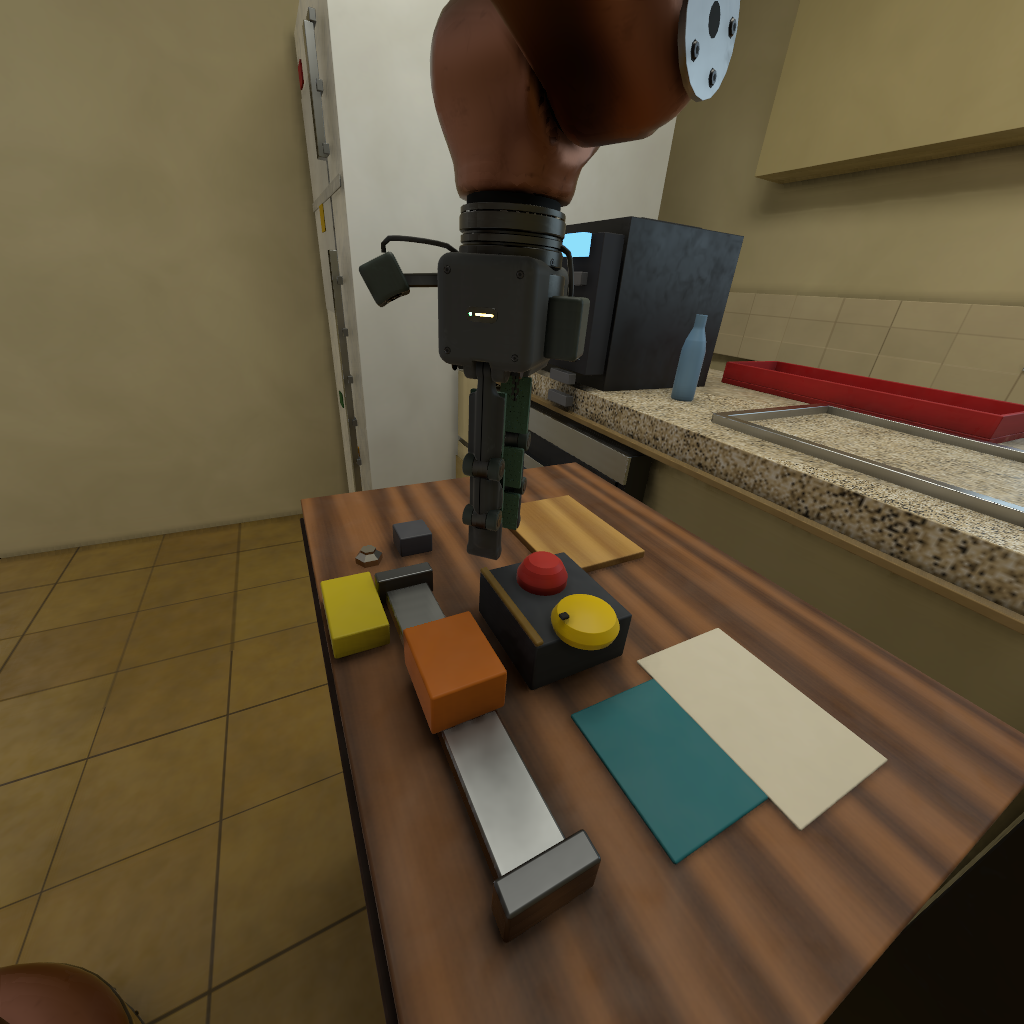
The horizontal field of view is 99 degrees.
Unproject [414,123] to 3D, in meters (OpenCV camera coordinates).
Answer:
(-0.268, -1.067, 1.186)

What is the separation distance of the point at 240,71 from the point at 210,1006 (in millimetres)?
2506

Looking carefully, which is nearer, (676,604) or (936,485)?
(676,604)

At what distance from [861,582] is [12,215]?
2469 mm

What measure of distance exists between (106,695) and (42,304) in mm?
1366

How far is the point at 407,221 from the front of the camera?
1278 mm

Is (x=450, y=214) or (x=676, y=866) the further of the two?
(x=450, y=214)

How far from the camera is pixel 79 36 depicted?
130.5cm

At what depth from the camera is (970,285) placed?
4.285ft

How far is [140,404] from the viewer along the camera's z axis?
1.751 metres

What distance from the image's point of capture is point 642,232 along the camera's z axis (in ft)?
2.773

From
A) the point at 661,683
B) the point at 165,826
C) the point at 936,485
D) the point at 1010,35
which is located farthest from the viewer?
the point at 1010,35

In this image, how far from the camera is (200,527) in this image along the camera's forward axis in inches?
80.82

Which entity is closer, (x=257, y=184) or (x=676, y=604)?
(x=676, y=604)

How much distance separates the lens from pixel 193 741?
113.8 cm

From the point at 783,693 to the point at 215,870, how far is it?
1170 millimetres

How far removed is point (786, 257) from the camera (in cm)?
174.6

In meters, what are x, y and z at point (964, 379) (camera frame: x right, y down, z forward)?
(1.389, -0.407, 1.324)

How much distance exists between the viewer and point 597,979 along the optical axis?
192 millimetres

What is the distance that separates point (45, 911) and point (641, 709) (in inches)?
50.09

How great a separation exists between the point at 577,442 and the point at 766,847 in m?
0.804

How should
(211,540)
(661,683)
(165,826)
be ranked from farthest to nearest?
1. (211,540)
2. (165,826)
3. (661,683)

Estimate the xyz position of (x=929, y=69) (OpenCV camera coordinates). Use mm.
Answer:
(1161, -1230, 1200)
